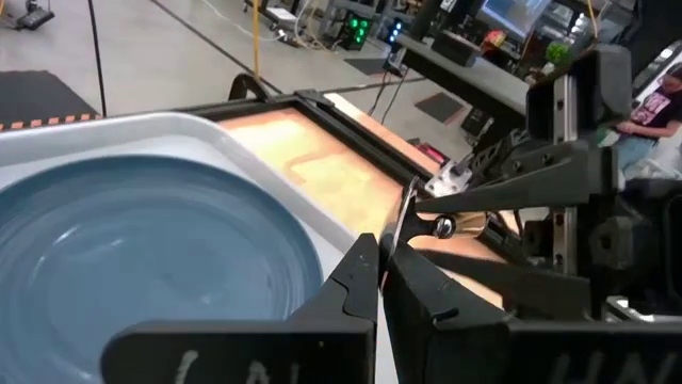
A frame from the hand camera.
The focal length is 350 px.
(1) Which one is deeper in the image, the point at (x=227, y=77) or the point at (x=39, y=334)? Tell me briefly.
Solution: I'd go with the point at (x=227, y=77).
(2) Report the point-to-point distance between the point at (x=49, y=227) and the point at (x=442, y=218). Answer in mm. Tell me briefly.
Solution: Straight line: 293 millimetres.
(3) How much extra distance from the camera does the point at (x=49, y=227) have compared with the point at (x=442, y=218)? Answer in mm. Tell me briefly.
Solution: It's 91 millimetres farther away.
